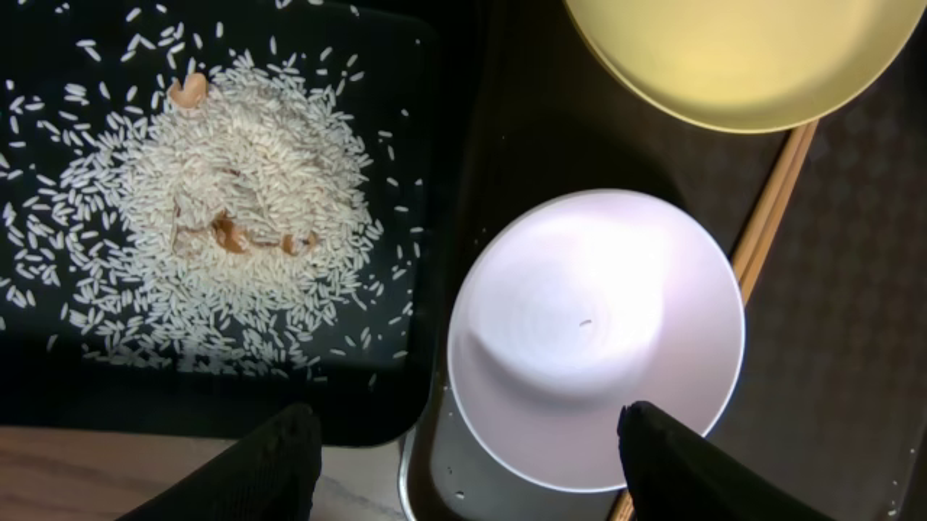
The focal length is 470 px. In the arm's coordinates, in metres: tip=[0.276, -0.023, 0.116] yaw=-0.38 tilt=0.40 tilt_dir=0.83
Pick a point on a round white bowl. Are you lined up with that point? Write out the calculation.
Round white bowl: pixel (597, 320)
Where the gripper would land: (426, 315)
Offset right in the image ≈ 0.082 m
Offset up in the image ≈ -0.005 m
Image right, in the arm's axes = (cos(yaw), sin(yaw)) = (cos(-0.38), sin(-0.38)) = (0.929, -0.371)
Image up, in the arm's axes = (-sin(yaw), cos(yaw)) = (0.371, 0.929)
Move = offset right × image right + offset up × image up = 0.082 × (0.929, -0.371) + (-0.005) × (0.371, 0.929) = (0.074, -0.035) m
Target = tip + move = (0.276, -0.023) + (0.074, -0.035) = (0.350, -0.058) m
Distance to move = √(0.074² + (-0.035)²) = 0.082 m
Lined up (within 0.02 m)? 0.082 ≥ 0.02, so no
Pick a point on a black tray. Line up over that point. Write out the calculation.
Black tray: pixel (63, 391)
Where the gripper would land: (426, 315)
Offset right in the image ≈ -0.145 m
Offset up in the image ≈ -0.028 m
Image right, in the arm's axes = (cos(yaw), sin(yaw)) = (cos(-0.38), sin(-0.38)) = (0.929, -0.371)
Image up, in the arm's axes = (-sin(yaw), cos(yaw)) = (0.371, 0.929)
Move = offset right × image right + offset up × image up = -0.145 × (0.929, -0.371) + (-0.028) × (0.371, 0.929) = (-0.145, 0.028) m
Target = tip + move = (0.276, -0.023) + (-0.145, 0.028) = (0.131, 0.005) m
Distance to move = √((-0.145)² + 0.028²) = 0.148 m
Already lined up (within 0.02 m)? 0.148 ≥ 0.02, so no
